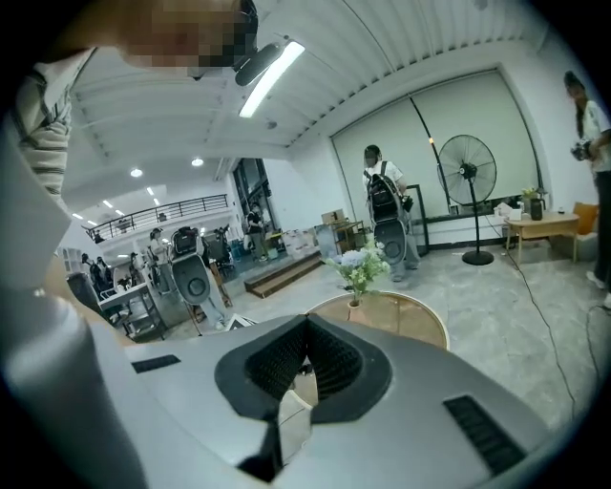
How far back from the surface at (352, 306) is the surface at (288, 157) along the optical axis? (Unit: cm) Roughly is fine. Reply in plain English. The surface at (288, 157) is 291 cm farther back.
How far back from the lens is the surface at (390, 190)? (Unit: cm) Roughly is fine. Reply in plain English. Close to 117 cm.
I want to know how far the surface at (390, 190) is from the surface at (352, 306). (Unit: cm) Roughly is fine. Reply in plain English. I get 118 cm.
